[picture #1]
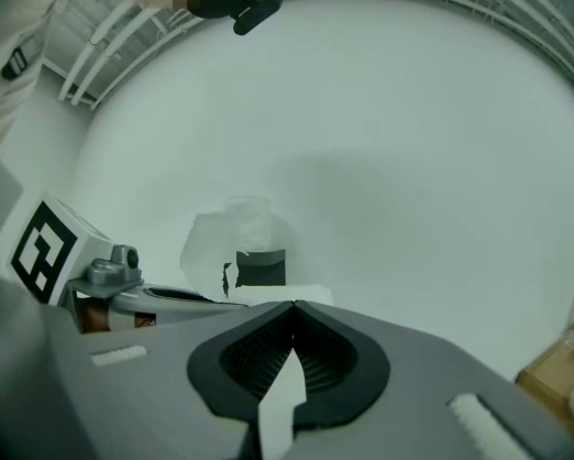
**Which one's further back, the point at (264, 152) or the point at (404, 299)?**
The point at (264, 152).

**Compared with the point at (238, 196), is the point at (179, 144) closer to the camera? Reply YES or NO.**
NO.

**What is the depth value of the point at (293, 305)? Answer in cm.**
10.1 cm.

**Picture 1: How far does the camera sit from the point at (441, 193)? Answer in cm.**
27.0 cm.

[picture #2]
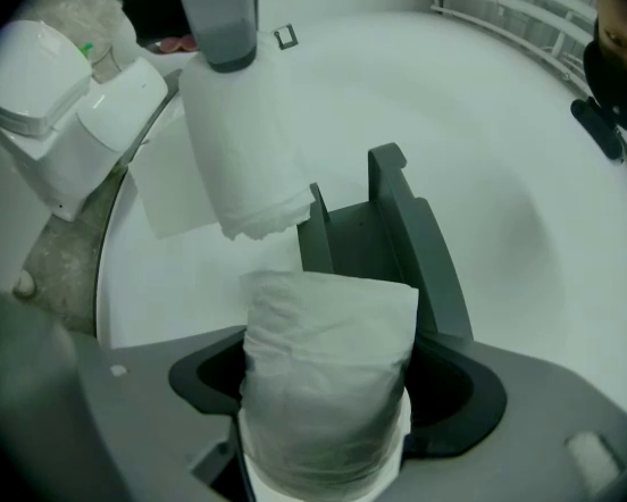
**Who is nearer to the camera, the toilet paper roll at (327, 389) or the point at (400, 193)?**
The toilet paper roll at (327, 389).

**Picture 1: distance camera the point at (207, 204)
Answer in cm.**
39.4 cm.

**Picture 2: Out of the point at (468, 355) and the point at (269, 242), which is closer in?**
The point at (468, 355).

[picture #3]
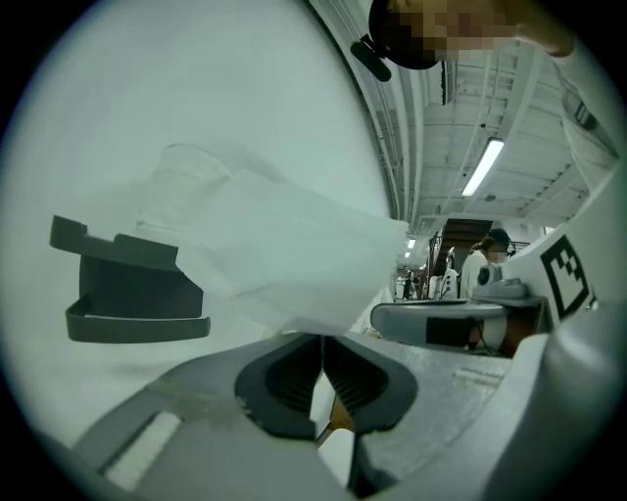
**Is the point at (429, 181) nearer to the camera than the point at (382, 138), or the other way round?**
The point at (382, 138).

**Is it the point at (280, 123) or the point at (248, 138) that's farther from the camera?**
The point at (280, 123).

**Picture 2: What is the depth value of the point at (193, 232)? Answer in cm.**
26.5 cm.

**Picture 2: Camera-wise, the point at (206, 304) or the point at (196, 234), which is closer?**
The point at (206, 304).

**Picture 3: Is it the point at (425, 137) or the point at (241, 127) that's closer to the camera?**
The point at (241, 127).

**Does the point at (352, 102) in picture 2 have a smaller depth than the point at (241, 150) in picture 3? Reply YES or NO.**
NO.

